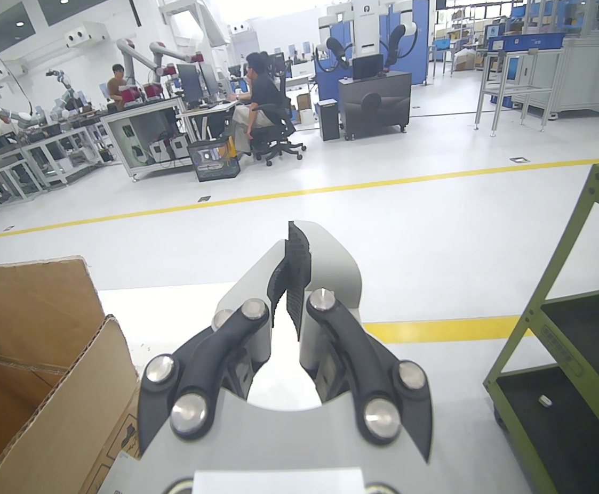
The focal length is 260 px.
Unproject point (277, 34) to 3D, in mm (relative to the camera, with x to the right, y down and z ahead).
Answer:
(-443, -4207, 4829)

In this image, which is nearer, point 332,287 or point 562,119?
point 332,287

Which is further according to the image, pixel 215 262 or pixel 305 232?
pixel 215 262

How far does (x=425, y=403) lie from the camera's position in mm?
64

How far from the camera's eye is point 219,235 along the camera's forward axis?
1.928 m

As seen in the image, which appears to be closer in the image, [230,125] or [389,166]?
[389,166]

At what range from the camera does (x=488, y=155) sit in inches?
90.70

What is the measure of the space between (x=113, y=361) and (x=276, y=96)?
120.14 inches

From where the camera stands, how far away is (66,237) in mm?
2363

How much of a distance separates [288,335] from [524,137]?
134.49 inches

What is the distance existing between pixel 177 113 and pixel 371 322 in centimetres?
356.0

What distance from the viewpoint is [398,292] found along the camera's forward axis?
4.053 feet

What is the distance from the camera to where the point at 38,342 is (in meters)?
0.225

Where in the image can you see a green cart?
(572,370)

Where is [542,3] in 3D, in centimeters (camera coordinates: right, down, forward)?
(296.5, -294.8, 265.4)

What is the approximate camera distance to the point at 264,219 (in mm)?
2021

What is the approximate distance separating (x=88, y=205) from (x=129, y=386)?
12.265 ft

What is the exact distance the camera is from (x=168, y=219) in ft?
7.537
